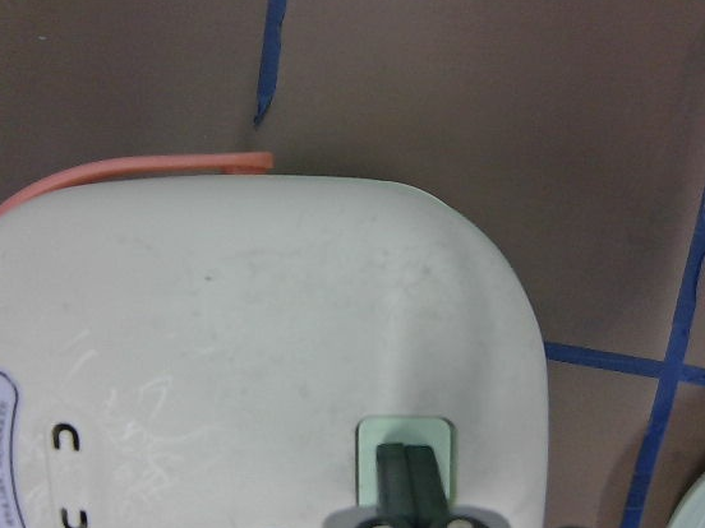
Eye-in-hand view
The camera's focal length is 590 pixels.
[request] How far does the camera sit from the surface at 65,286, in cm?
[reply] From the viewpoint of this photo, the surface at 65,286 is 15.7 cm away.
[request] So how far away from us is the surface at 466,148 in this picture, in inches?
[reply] The depth of the surface at 466,148 is 12.5 in.
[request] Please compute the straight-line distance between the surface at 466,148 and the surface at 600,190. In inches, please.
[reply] Taking depth into account, the surface at 466,148 and the surface at 600,190 are 2.9 in apart.
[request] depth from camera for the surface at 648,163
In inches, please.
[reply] The surface at 648,163 appears at a camera distance of 12.1 in.
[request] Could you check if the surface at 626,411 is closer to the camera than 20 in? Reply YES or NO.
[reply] YES
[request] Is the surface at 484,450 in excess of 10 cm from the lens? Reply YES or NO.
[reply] YES
